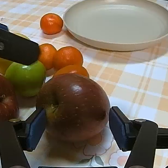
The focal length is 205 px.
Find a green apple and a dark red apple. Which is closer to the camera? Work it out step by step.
Green apple: pixel (26, 76), depth ≈ 22.6 cm
Dark red apple: pixel (75, 104), depth ≈ 12.9 cm
Depths: 12.9 < 22.6
Answer: dark red apple
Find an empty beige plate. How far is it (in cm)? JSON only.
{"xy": [119, 21], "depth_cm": 37.0}
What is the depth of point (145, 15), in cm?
38.1
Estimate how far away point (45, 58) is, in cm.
26.3
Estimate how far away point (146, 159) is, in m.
0.064
